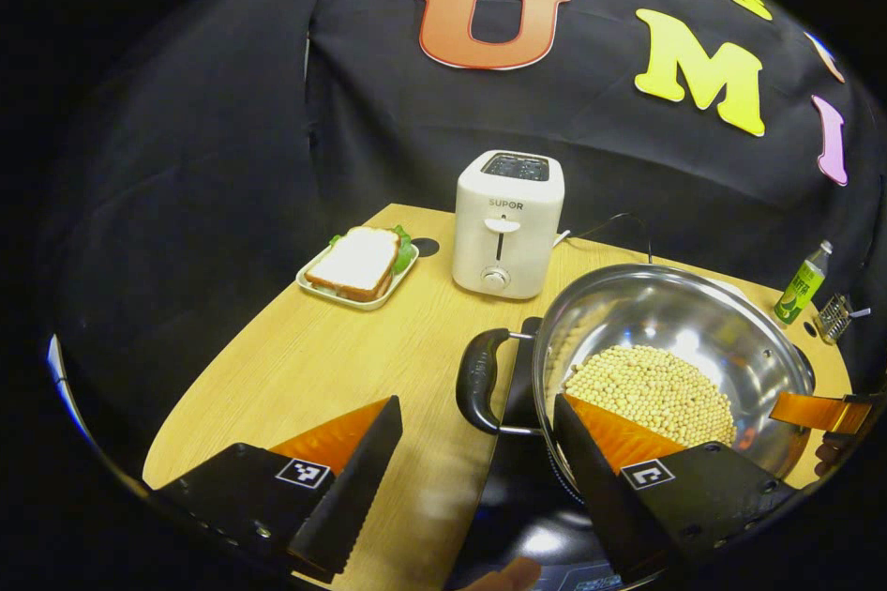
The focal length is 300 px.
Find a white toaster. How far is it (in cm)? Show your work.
Position in the image: (511, 184)
Endpoints: (455, 214), (556, 232)
Size in the image = sqrt((556 - 455)^2 + (232 - 214)^2) = 103 px
Actual size: about 11.6 cm
Depth = focal length * actual size / size in the image = 300 * 11.6 / 103 = 33.8 cm
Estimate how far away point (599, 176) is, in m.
0.564
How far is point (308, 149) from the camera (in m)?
0.547
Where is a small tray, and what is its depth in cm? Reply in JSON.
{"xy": [303, 282], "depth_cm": 34.2}
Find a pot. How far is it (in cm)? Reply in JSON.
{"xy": [653, 306], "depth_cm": 26.3}
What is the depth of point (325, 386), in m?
0.244
